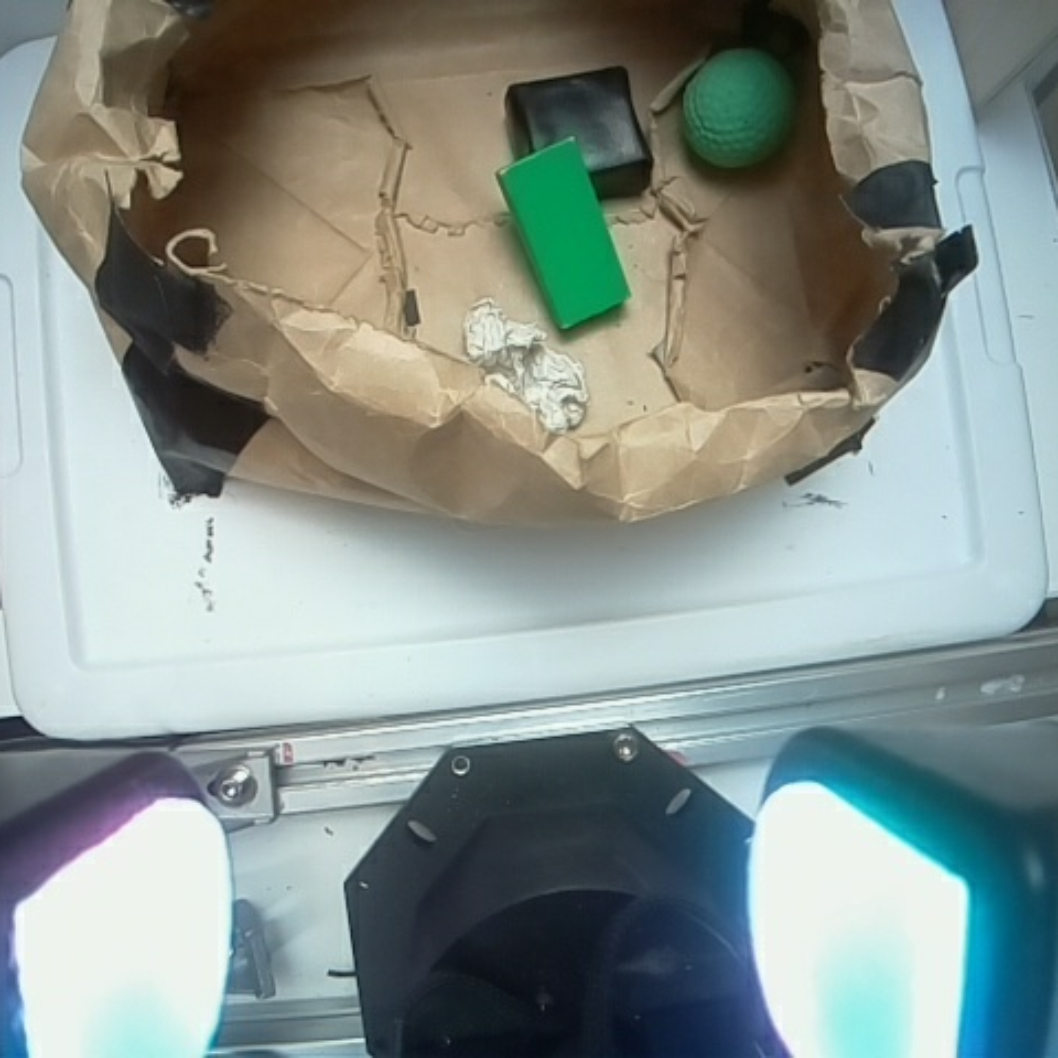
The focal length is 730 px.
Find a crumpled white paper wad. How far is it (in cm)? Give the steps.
Position in the image: (530, 364)
Edge pixels: (467, 314), (584, 414)
Size in pixels = √((584 − 467)² + (414 − 314)²) = 154 px
Actual size ≈ 5.7 cm
Distance from the camera = focal length × actual size ÷ size in pixels = 730 × 5.7 ÷ 154 = 27.0 cm
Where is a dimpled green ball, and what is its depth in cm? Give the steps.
Position in the image: (737, 111)
Edge pixels: (738, 49), (738, 168)
Size in pixels = 168 − 49 = 119 px
Actual size ≈ 4.2 cm
Distance from the camera = focal length × actual size ÷ size in pixels = 730 × 4.2 ÷ 119 = 25.8 cm
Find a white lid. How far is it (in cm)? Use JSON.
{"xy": [521, 594], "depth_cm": 27.7}
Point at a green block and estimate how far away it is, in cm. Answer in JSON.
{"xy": [563, 232], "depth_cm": 26.1}
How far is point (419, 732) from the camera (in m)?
0.28
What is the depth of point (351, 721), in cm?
27.9
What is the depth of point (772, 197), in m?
0.28
